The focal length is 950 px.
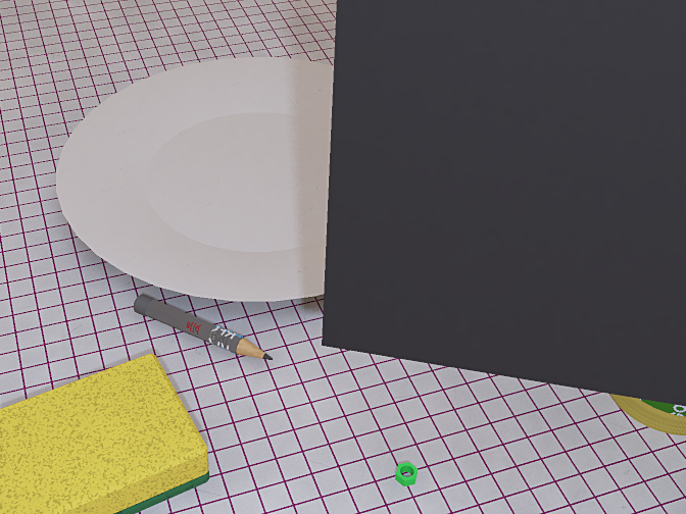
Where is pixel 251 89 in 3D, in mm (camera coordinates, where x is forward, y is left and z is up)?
(680, 66, 121)

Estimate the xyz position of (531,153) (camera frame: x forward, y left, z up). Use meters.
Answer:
(0.264, -0.052, 0.029)

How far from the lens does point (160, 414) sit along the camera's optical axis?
1.454 feet

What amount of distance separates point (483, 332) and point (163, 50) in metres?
0.495

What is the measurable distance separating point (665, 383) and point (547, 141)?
4.11 inches

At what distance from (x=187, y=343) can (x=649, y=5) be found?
0.340 meters

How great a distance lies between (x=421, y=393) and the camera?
19.44 inches

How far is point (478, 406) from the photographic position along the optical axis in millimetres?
489

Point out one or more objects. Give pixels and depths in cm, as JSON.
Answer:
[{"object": "nut", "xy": [406, 468], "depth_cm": 45.6}, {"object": "plate", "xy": [208, 178], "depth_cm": 61.1}, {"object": "sponge", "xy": [82, 448], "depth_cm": 42.7}, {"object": "pencil", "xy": [197, 327], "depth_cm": 50.7}]

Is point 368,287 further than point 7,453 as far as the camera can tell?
No

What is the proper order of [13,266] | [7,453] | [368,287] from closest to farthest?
1. [368,287]
2. [7,453]
3. [13,266]

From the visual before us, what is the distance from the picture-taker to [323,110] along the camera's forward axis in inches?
26.32

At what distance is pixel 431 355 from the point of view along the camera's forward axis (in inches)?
12.84

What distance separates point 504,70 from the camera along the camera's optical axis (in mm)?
248

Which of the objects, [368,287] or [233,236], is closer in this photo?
[368,287]

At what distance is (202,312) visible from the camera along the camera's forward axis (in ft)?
1.736

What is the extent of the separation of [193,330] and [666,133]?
0.314 m

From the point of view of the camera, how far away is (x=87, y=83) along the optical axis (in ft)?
2.281
